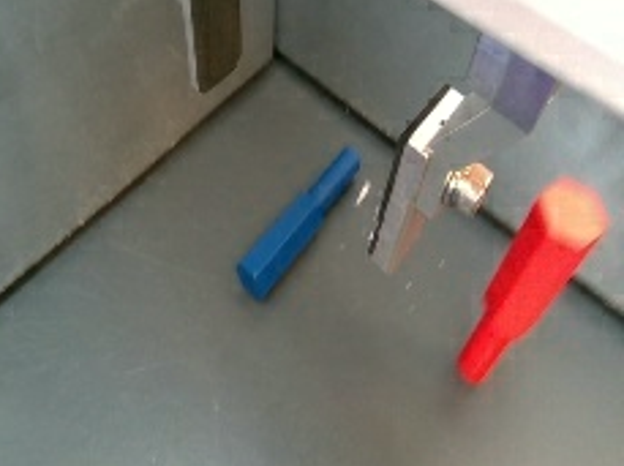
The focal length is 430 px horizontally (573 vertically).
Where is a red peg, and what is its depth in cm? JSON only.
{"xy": [568, 219], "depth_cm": 15.0}
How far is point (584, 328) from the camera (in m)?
0.24
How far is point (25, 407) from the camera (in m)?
0.23
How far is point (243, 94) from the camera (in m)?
0.34
